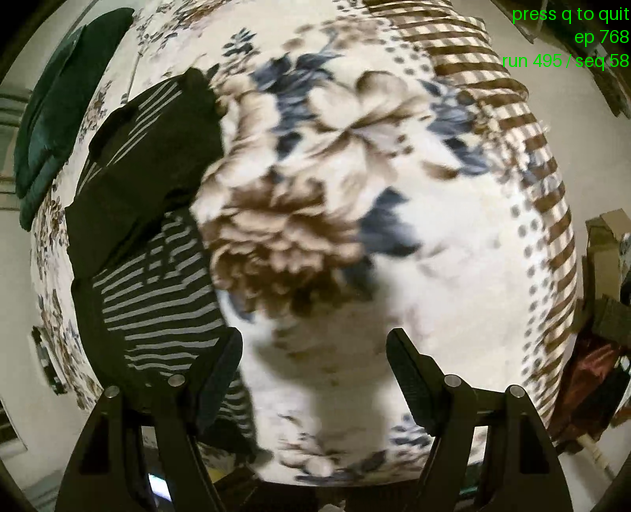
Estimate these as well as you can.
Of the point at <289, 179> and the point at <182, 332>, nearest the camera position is the point at <289, 179>.
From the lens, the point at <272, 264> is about 24.1 cm away.
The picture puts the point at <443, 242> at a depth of 19.5 cm.
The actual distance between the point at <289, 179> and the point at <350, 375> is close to 21.2 cm.
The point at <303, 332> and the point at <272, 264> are 7.5 cm apart.
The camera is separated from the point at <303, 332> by 24.1 cm.
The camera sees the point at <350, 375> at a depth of 23.8 cm.
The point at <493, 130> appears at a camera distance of 16.7 cm.
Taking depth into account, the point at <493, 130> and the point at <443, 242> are 14.0 cm apart.
